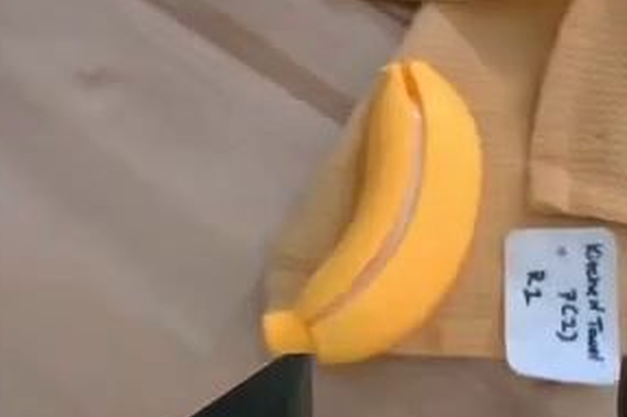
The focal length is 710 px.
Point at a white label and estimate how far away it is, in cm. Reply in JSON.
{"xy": [564, 302], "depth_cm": 22.1}
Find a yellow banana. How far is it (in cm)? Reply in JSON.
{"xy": [387, 212], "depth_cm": 20.0}
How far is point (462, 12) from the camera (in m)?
0.241
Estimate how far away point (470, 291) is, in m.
0.222
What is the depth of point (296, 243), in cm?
22.1
